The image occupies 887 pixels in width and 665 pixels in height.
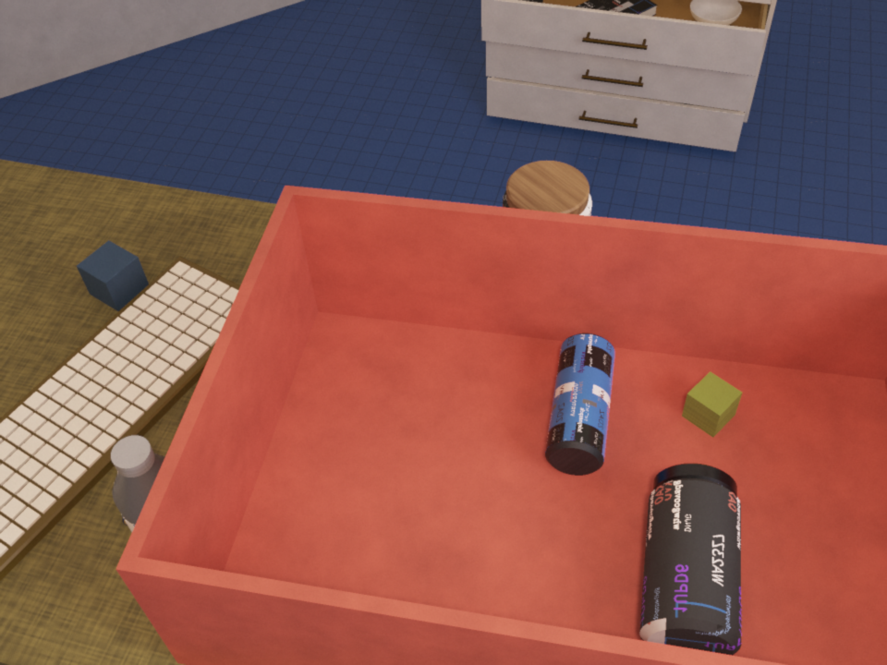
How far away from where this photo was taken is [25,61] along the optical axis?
9.449 feet

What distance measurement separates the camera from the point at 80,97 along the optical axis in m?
2.904

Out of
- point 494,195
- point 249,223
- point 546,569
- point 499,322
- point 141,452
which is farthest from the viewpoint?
point 494,195

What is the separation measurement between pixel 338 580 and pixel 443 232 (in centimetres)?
32.9

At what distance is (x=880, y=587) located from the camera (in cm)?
81.3

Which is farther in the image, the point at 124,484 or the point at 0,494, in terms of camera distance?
the point at 0,494

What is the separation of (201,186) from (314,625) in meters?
2.111

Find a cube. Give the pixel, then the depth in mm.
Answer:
[113, 275], 1025 mm

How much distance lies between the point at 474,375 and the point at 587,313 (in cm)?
12.8

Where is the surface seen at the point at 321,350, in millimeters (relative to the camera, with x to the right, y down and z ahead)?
(-127, 19, 1004)

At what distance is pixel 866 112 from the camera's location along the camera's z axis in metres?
2.707

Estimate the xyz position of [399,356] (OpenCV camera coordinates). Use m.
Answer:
(-0.045, 0.025, 0.994)

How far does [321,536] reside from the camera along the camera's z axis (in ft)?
2.842

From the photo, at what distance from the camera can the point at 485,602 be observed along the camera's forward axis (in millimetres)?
820

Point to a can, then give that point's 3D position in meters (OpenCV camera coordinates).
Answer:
(580, 405), at (0.125, 0.066, 0.881)

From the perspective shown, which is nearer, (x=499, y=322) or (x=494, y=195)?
(x=499, y=322)

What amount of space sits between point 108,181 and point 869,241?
1.885 m

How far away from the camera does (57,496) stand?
888 mm

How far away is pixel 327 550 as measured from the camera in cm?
85.7
